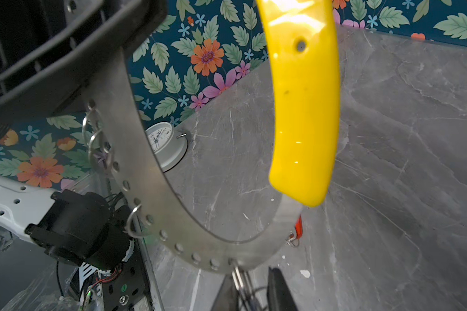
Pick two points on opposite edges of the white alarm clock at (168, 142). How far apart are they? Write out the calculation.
True span ≈ 11.1 cm
Edges: (159, 122), (178, 162)
Span in the image = sqrt((178 - 159)^2 + (162 - 122)^2) = 44 px
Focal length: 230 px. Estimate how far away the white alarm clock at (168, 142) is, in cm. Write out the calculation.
Distance = focal length * true span / span in the image = 230 * 11.1 / 44 = 58.0 cm
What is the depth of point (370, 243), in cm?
31.0
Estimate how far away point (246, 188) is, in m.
0.431
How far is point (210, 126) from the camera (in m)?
0.591
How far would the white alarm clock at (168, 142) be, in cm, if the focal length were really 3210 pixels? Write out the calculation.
Distance = focal length * true span / span in the image = 3210 * 11.1 / 44 = 809.8 cm
